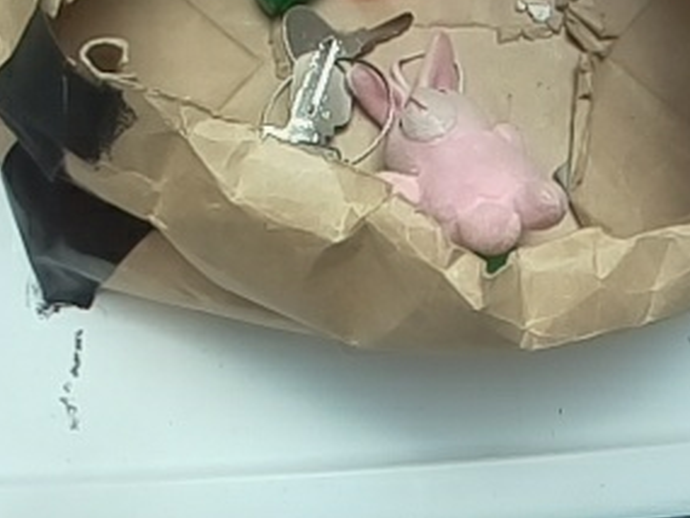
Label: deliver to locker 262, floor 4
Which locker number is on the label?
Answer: Locker 262.
what is distance of point x=558, y=381 to the camera
Answer: 28.4 cm or so.
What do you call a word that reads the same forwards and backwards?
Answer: A palindrome.
Point x=284, y=502 is how far from the camera?
Answer: 27.6 cm, roughly.
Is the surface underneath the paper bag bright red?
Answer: No, it's white.
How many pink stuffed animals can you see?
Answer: One.
What depth does the camera see point x=659, y=252 at?
Answer: Estimated at 18.8 cm.
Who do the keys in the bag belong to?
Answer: I can't tell from the photo.
Find the depth of the white worktop near x=388, y=405.
Answer: 28.2 cm, roughly.
